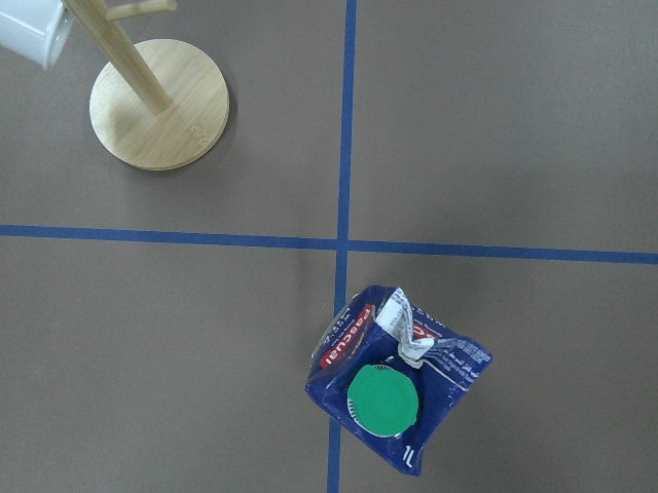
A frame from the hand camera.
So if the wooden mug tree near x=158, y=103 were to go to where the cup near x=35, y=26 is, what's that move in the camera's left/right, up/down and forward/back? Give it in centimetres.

left: 3.8 centimeters, up: 1.4 centimeters, back: 11.5 centimeters

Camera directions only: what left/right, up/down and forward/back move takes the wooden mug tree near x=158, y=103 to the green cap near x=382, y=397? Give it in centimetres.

right: 17.3 centimeters, down: 19.6 centimeters, back: 19.4 centimeters

